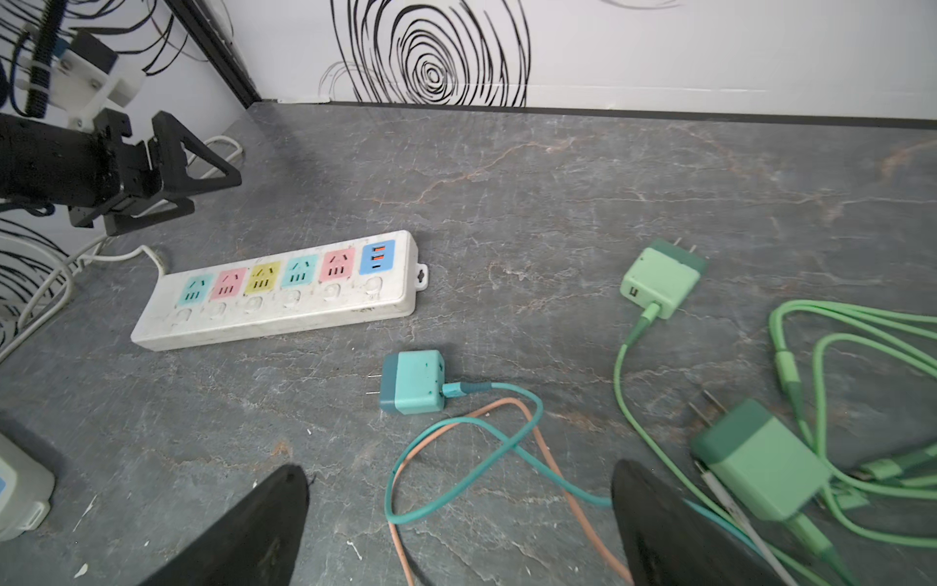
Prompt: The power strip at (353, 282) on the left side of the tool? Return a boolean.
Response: true

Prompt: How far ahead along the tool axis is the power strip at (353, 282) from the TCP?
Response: roughly 21.2 cm

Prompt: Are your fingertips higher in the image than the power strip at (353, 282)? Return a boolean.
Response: false

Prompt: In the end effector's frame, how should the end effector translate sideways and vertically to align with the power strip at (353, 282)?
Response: left: 10.1 cm; down: 4.0 cm

